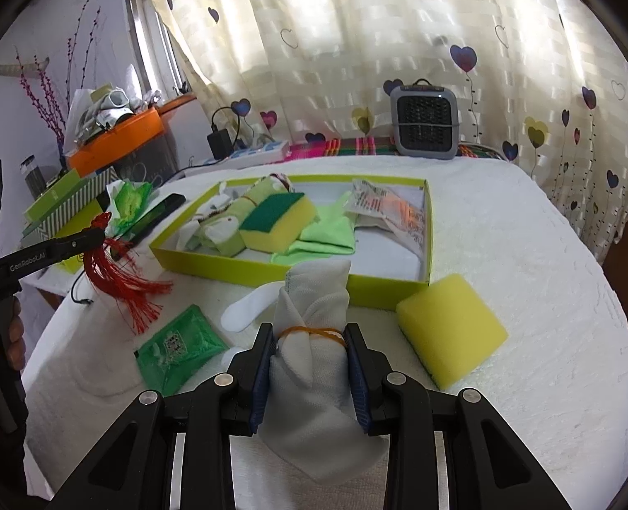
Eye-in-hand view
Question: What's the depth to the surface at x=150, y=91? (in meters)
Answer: Around 0.477 m.

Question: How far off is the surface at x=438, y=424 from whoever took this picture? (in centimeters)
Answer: Depth: 6.0 cm.

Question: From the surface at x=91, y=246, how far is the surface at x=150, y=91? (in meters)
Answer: Somewhere around 0.589 m.

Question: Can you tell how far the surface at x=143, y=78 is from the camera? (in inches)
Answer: Somewhere near 18.6 in.

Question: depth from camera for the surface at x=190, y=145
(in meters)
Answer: Around 0.618 m.

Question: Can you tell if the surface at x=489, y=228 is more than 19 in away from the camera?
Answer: no

